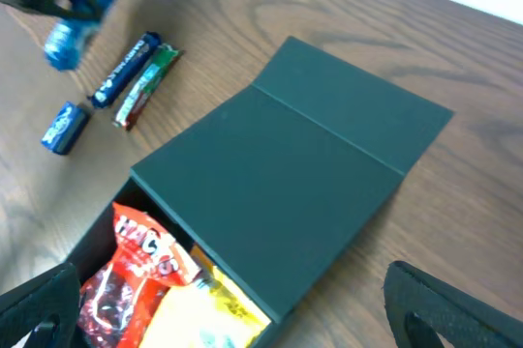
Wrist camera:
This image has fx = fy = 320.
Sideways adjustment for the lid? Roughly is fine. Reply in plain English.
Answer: 4 cm right to line up with the lid.
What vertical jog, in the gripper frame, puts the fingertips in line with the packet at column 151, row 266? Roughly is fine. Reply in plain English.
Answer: For the arm to point straight at the packet at column 151, row 266, its up/down shift in the gripper frame is 14 cm down.
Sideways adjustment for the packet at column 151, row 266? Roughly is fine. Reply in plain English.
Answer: 8 cm left to line up with the packet at column 151, row 266.
